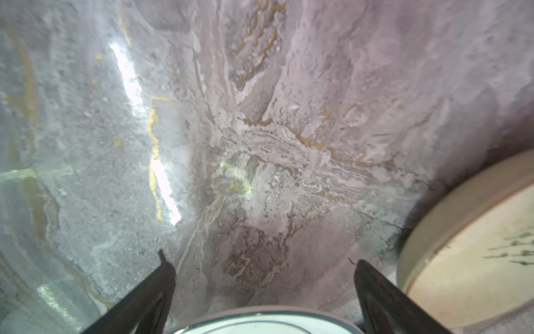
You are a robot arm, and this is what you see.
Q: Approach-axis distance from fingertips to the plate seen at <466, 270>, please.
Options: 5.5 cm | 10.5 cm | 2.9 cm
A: 5.5 cm
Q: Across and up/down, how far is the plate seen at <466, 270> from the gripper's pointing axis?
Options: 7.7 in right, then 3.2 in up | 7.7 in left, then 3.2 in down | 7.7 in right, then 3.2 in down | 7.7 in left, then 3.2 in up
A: 7.7 in right, then 3.2 in down
